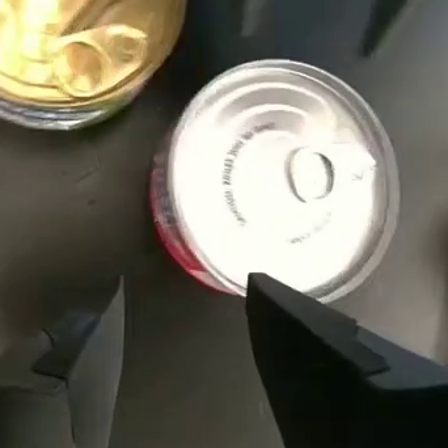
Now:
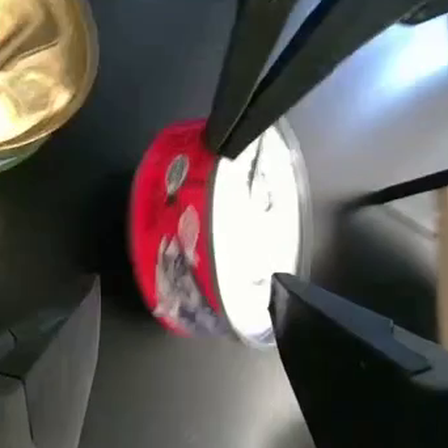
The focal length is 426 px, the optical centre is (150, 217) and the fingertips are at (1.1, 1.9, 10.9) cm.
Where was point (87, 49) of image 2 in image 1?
out of view
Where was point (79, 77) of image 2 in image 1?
[165, 26]
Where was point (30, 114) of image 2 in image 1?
[120, 66]
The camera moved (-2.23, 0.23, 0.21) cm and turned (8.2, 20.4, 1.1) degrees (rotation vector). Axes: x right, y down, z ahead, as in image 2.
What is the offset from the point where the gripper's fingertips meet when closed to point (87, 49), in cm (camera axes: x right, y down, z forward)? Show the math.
In image 1: out of view, so can't triangulate
Depth ~ 14.4 cm
Right of the camera = (x - centre x) * depth / focal length = (87 - 150) * 14.4 / 426 = -2.1 cm
Down from the camera = (y - centre y) * depth / focal length = (49 - 217) * 14.4 / 426 = -5.7 cm
From the fingertips = (right, down, depth) - fingertips = (-2.1, -5.7, 14.4) - (1.1, 1.9, 10.9) = (-3.2, -7.6, 3.5) cm
Would closing now pinch that exact spot? no
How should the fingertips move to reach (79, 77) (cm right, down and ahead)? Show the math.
In image 1: (165, 26)
Lens distortion: small
With the camera's turn undone = (165, 26) rotated by (-8.2, -20.4, -1.1) degrees = (8, 89)
Shift in x = 8 - 79 = -71 px
Pixels from centre = 8 - 150 = -142 px
Depth = (focal length * move right - pixels from centre * move ahead) / shift = (426 * (-2.23) - (-142) * 0.21) / (-71) = (-949.98 - (-29.82)) / (-71) = -920.16 / (-71) = 13.0 cm
Right of the camera = (x - centre x) * depth / focal length = (79 - 150) * 13.0 / 426 = -2.2 cm
Down from the camera = (y - centre y) * depth / focal length = (77 - 217) * 13.0 / 426 = -4.3 cm
From the fingertips = (right, down, depth) - fingertips = (-2.2, -4.3, 13.0) - (1.1, 1.9, 10.9) = (-3.3, -6.2, 2.1) cm
Would closing now pinch that exact spot? no
